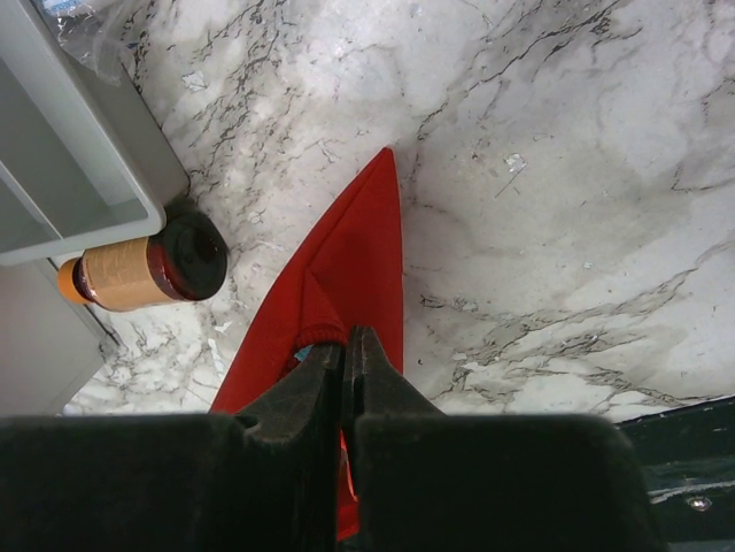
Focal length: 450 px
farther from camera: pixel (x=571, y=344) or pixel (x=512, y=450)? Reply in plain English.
Pixel (x=571, y=344), I'd say.

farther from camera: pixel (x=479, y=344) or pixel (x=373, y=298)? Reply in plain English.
Pixel (x=479, y=344), I'd say.

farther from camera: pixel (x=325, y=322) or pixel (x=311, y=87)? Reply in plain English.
Pixel (x=311, y=87), I'd say.

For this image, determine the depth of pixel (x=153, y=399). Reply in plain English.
38.8 centimetres, roughly.

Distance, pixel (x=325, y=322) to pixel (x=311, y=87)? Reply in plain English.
Straight line: 10.3 centimetres.

